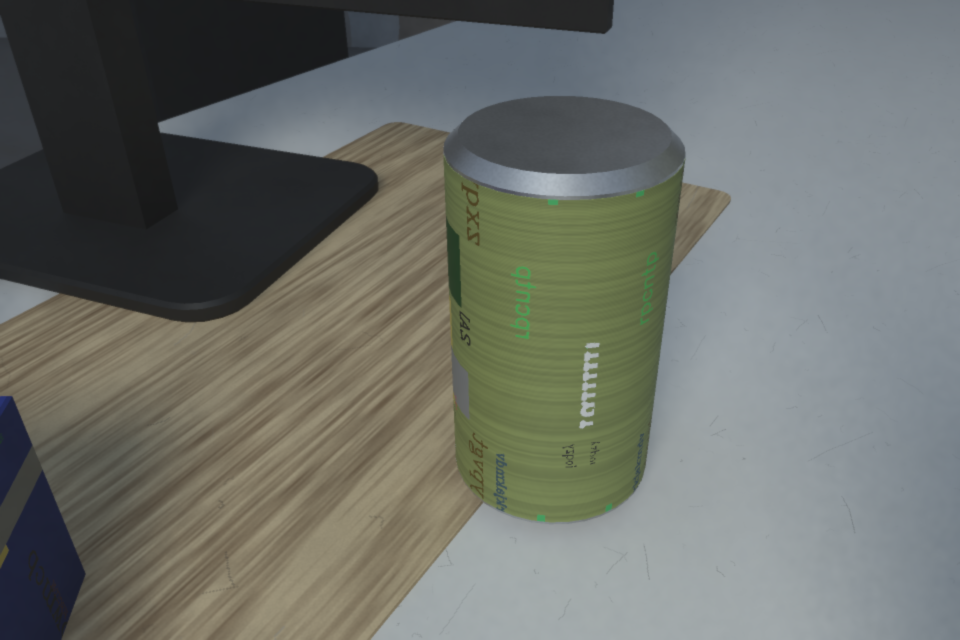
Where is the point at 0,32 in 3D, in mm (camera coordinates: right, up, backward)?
(-1890, 1133, -3299)

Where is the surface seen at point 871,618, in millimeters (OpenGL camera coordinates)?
(113, -86, -242)

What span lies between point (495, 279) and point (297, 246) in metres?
0.21

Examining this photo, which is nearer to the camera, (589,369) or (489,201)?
(489,201)

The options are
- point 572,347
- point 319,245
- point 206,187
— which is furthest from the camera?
point 206,187

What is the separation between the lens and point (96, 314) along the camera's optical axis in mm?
380

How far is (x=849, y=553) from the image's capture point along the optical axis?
0.859 feet

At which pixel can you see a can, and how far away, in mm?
(558,299), 219 mm

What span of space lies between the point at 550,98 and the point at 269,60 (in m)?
1.45

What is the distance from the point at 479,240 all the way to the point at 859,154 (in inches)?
15.58

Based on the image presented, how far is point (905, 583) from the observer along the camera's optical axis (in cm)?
25.2

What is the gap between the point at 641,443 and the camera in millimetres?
266

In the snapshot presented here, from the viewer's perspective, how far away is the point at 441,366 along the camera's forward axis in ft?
1.13

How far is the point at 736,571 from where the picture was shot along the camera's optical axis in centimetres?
25.7

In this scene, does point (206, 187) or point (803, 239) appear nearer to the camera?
point (803, 239)

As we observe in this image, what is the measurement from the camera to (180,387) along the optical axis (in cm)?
33.4

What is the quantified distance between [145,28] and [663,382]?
1291 millimetres

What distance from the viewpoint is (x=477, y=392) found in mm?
250
